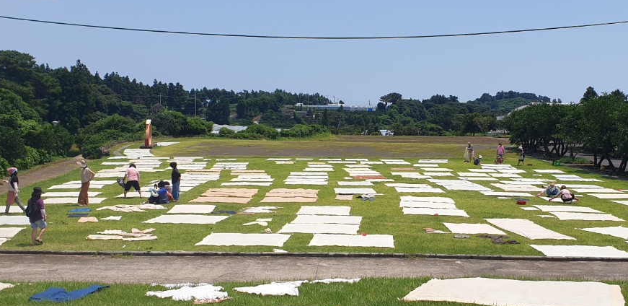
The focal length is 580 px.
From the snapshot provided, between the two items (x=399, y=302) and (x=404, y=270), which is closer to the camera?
(x=399, y=302)

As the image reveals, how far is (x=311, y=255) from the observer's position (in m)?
15.3

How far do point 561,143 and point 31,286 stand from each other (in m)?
60.9

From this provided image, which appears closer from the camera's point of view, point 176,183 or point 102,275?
point 102,275

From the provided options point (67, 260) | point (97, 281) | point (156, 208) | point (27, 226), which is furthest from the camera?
point (156, 208)

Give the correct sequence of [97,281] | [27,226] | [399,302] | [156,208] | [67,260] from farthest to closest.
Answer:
[156,208], [27,226], [67,260], [97,281], [399,302]

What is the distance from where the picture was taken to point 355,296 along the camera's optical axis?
10.2 m

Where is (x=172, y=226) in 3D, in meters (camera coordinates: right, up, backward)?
(-4.75, -2.49, -20.13)

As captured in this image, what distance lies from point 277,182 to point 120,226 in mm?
15050

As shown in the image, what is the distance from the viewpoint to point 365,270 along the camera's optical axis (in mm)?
13797

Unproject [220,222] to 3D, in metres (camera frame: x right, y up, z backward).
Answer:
(-3.23, -2.45, -20.70)

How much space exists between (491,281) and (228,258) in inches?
279

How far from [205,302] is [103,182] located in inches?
1022

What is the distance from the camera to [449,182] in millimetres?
35295

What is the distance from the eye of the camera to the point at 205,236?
1812 cm

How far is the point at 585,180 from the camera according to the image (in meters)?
37.6

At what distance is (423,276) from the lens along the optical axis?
12.9m

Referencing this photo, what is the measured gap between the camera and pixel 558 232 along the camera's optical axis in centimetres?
1886

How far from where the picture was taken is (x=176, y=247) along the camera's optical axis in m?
16.5

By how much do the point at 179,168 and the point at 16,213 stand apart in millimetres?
20846

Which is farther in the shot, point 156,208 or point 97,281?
point 156,208

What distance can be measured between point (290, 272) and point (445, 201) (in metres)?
14.4

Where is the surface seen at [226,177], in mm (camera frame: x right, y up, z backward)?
(-5443, -1539, -37242)
